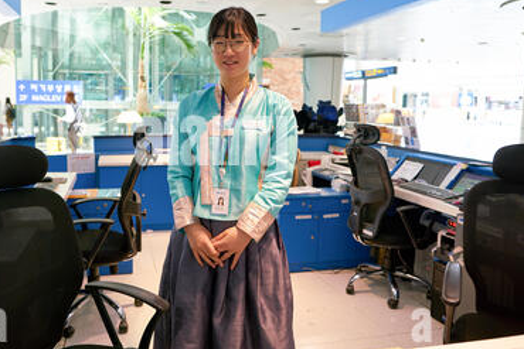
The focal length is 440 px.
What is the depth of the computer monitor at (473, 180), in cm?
328.9
